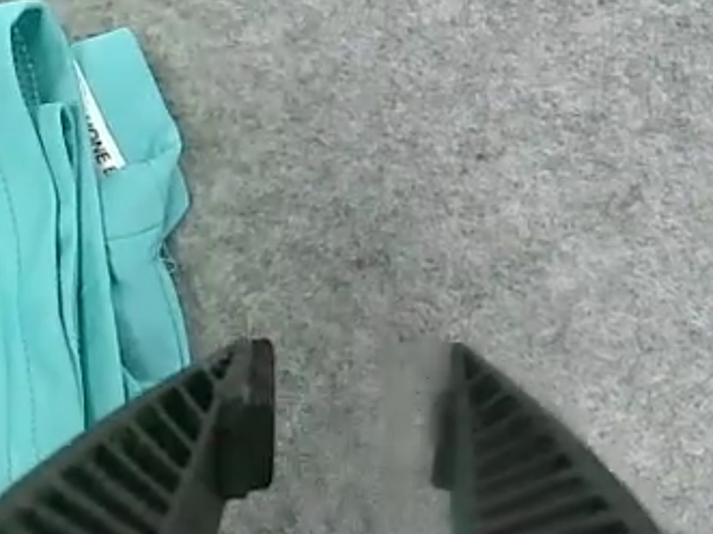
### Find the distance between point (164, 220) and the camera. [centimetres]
26 centimetres

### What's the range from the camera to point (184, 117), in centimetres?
29 centimetres

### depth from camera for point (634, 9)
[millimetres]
340 millimetres

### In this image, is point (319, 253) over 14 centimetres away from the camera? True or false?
true

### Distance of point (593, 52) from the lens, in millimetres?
329 millimetres

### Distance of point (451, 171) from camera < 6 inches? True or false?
false

